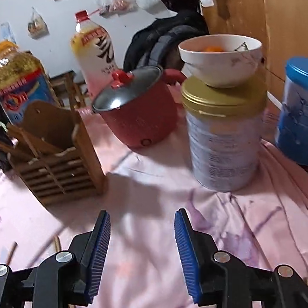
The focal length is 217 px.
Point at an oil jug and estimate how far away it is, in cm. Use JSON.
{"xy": [22, 87], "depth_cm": 49.5}
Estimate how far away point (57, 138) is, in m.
0.381
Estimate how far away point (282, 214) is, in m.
0.277
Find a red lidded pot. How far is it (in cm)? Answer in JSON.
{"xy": [141, 111], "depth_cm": 40.3}
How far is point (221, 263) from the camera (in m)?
0.074
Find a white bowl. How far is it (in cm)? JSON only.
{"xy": [218, 59], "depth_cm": 22.1}
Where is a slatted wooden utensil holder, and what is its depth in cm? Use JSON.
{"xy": [57, 161], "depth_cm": 35.0}
